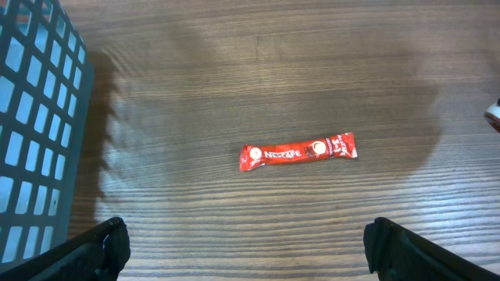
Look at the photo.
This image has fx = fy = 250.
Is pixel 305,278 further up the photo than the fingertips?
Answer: no
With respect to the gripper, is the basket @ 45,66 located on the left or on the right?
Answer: left
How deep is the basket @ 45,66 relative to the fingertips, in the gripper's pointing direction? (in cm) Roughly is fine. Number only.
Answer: 18
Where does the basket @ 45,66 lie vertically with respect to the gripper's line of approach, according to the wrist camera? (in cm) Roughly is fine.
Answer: up: 3
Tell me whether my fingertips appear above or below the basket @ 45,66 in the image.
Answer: below
